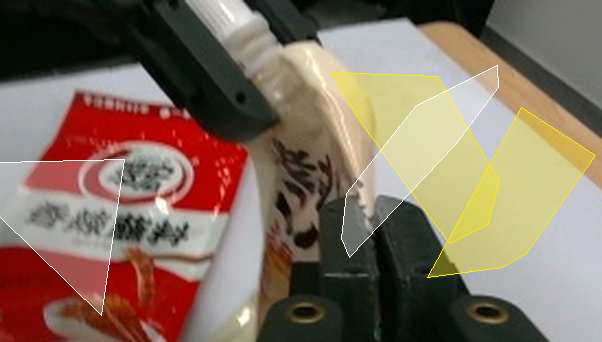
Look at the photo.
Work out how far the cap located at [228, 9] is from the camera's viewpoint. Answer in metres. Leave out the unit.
0.125
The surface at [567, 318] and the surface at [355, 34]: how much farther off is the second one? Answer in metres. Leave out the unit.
0.246
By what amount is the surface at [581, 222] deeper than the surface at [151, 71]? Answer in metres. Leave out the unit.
0.238
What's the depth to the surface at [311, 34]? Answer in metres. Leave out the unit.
0.136
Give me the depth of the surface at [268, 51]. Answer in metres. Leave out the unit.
0.127
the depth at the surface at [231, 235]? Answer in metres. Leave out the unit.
0.338
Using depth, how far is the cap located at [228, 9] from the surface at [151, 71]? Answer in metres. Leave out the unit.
0.025
